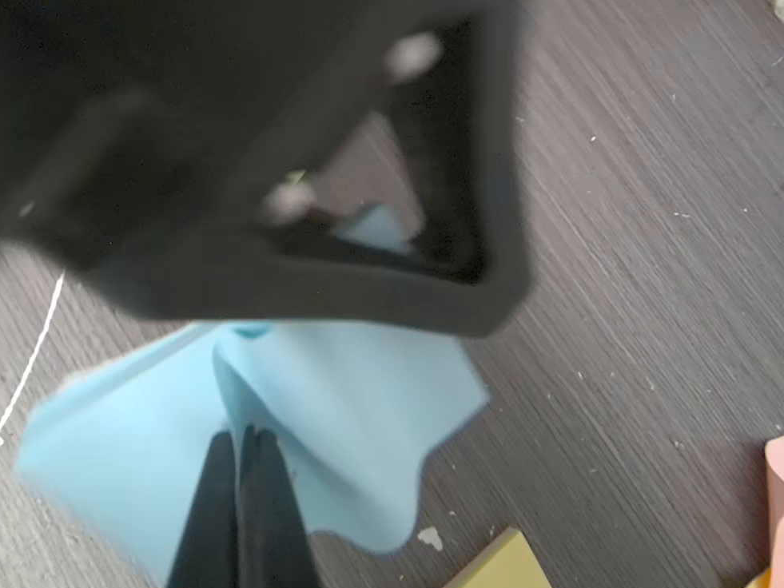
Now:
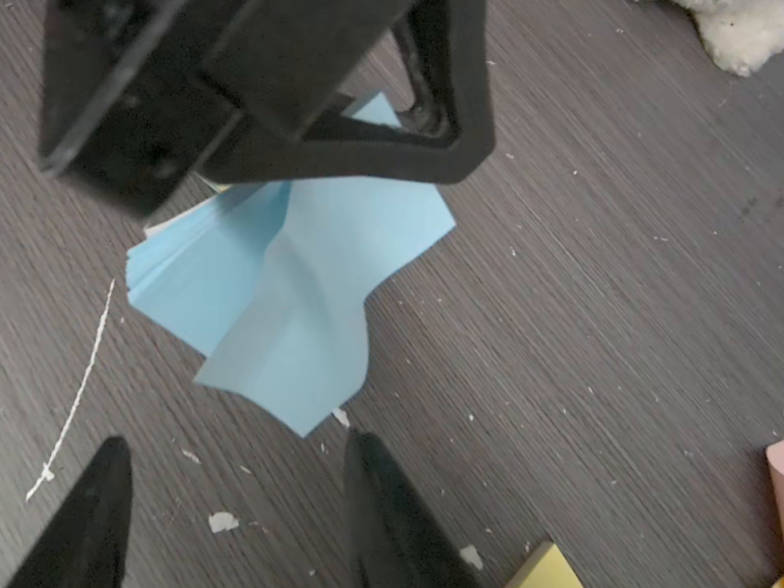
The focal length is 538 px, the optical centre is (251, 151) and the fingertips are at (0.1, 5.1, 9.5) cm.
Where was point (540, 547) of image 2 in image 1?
[505, 532]
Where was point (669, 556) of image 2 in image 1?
[642, 547]
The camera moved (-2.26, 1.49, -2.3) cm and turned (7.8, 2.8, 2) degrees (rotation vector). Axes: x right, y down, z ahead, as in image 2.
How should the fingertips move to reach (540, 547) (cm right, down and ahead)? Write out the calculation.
In image 1: (505, 532)
Lens distortion: small
Without the rotation = (505, 532) rotated by (-7.8, -2.8, -2) degrees = (516, 633)
Disparity in y = 633 - 547 = 86 px
Pixels from centre = 633 - 151 = 482 px
Depth = (focal length * move down - pixels from centre * move ahead) / disparity = (538 * 1.49 - 482 * (-2.3)) / 86 = (801.62 - (-1108.6)) / 86 = 1910.22 / 86 = 22.2 cm
Right of the camera: about 12.0 cm
Down from the camera: about 15.3 cm
Offset = (right, down, depth) - fingertips = (12.0, 15.3, 22.2) - (0.1, 5.1, 9.5) = (11.9, 10.2, 12.7) cm
Between the fingers? no
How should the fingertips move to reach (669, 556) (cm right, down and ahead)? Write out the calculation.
In image 1: (642, 547)
Lens distortion: small
Without the rotation = (642, 547) rotated by (-7.8, -2.8, -2) degrees = (661, 640)
Disparity in y = 640 - 556 = 84 px
Pixels from centre = 640 - 151 = 489 px
Depth = (focal length * move down - pixels from centre * move ahead) / disparity = (538 * 1.49 - 489 * (-2.3)) / 84 = (801.62 - (-1124.7)) / 84 = 1926.32 / 84 = 22.9 cm
Right of the camera: about 17.9 cm
Down from the camera: about 16.1 cm
Offset = (right, down, depth) - fingertips = (17.9, 16.1, 22.9) - (0.1, 5.1, 9.5) = (17.8, 11.0, 13.4) cm
Between the fingers? no
